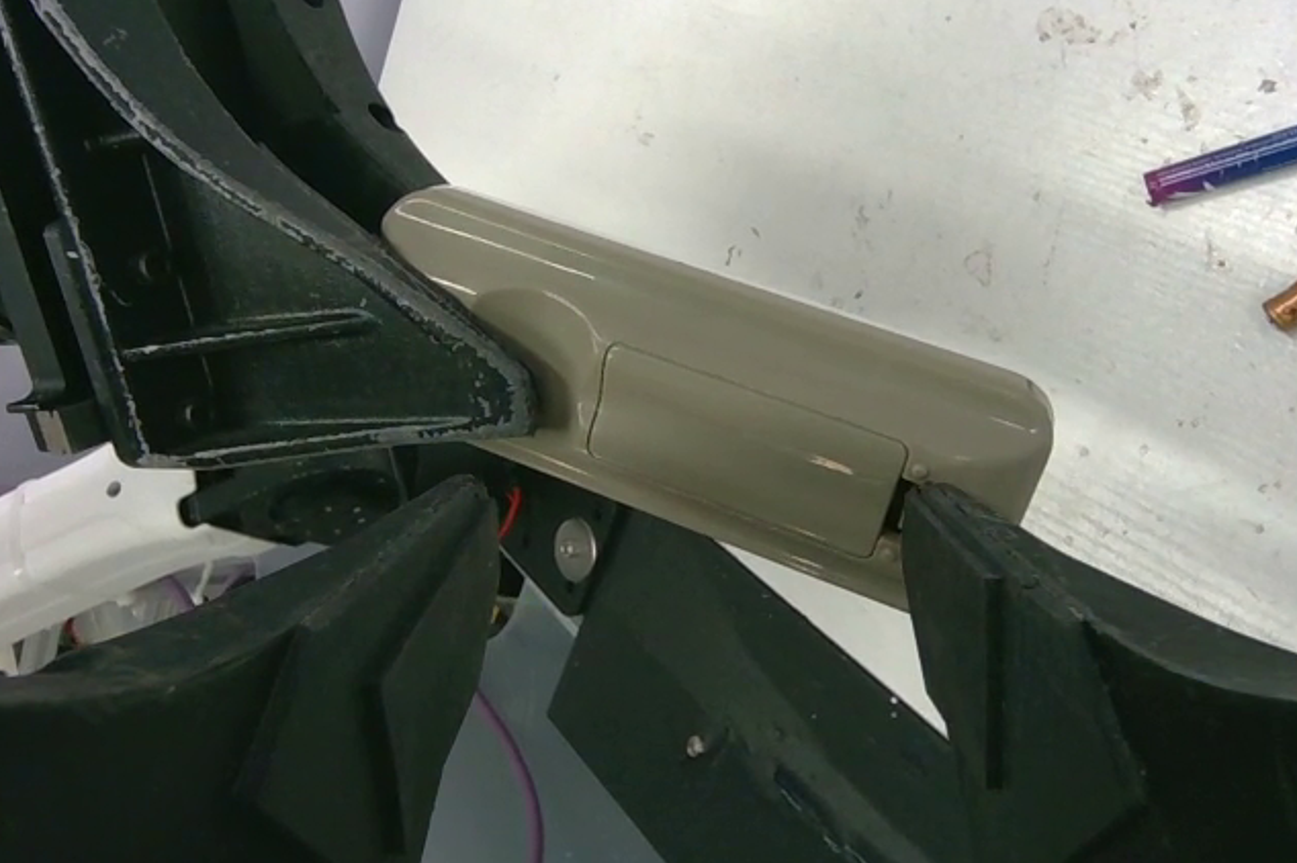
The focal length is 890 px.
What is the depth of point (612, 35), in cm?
44.2
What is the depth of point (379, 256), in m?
0.16
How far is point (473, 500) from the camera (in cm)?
13.9
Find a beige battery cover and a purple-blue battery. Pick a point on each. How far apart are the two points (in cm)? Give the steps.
Beige battery cover: at (749, 414), depth ≈ 15.1 cm
Purple-blue battery: at (1273, 152), depth ≈ 23.5 cm
Offset across the image ≈ 15.8 cm
Depth offset = 23.5 - 15.1 = 8.4 cm
Straight-line distance = √(offset across the image² + depth offset²) = √(15.8² + 8.4²) = 17.9 cm
